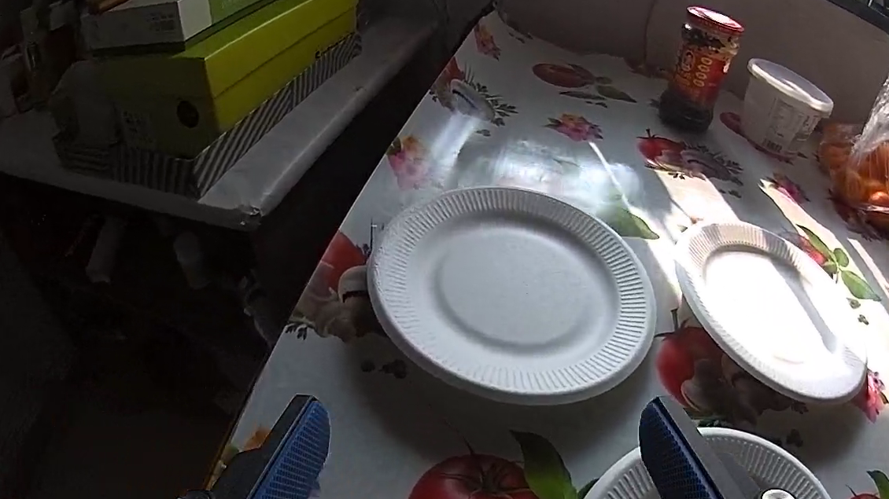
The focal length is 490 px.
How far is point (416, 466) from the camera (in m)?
0.224
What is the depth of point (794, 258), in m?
0.348
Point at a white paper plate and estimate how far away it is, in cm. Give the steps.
Location: (507, 291)
Endpoints: (376, 246), (650, 343)
Size in the image = √((650 − 376)² + (343 − 246)²) = 291 px
Real size ≈ 17.6 cm
Depth = focal length × real size ÷ size in the image = 490 × 17.6 ÷ 291 = 29.6 cm
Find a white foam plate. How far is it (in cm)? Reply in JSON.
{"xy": [769, 306], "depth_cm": 31.9}
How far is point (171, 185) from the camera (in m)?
0.340
